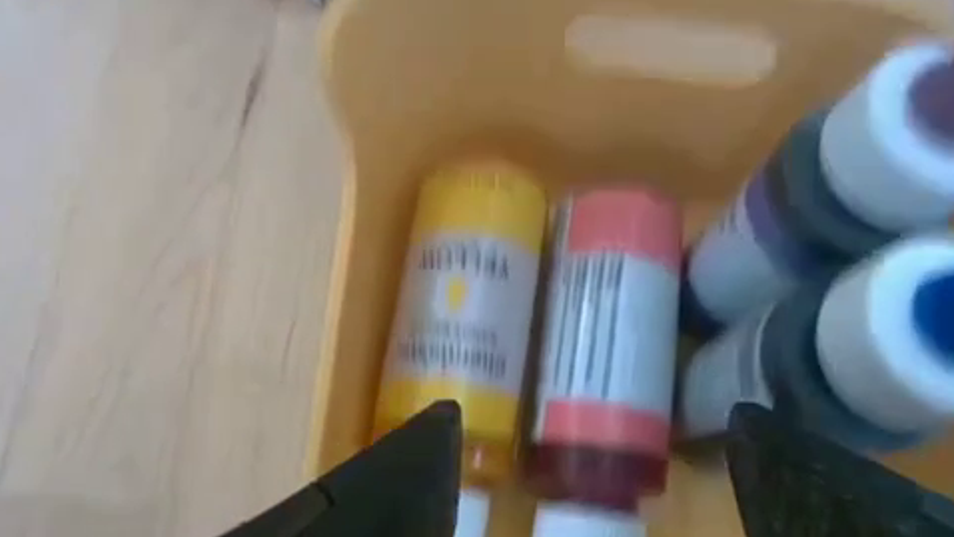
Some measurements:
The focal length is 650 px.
- What direction, left or right, puts the gripper in line with the yellow bottle seen at x=468, y=288? Answer in a sentence.
- Horizontally, the yellow bottle seen at x=468, y=288 is offset from the gripper to the left.
- What's the remaining forward stroke to the red-tipped plastic bottle seen at x=605, y=384 in cm? Answer in a sentence.
- In the pointing direction, the distance still to close between the jaws and the red-tipped plastic bottle seen at x=605, y=384 is 3.9 centimetres.
- Along the gripper's pointing direction, how far is the fingertip plane from the yellow bottle seen at x=468, y=288 in cm? Answer in a sentence.
- In the pointing direction, the distance still to close between the jaws and the yellow bottle seen at x=468, y=288 is 5.1 centimetres.
- What's the left-right separation from the fingertips to the red-tipped plastic bottle seen at x=605, y=384 in cm? Answer in a sentence.
- The lateral offset of the red-tipped plastic bottle seen at x=605, y=384 from the gripper fingertips is 0.6 centimetres to the right.
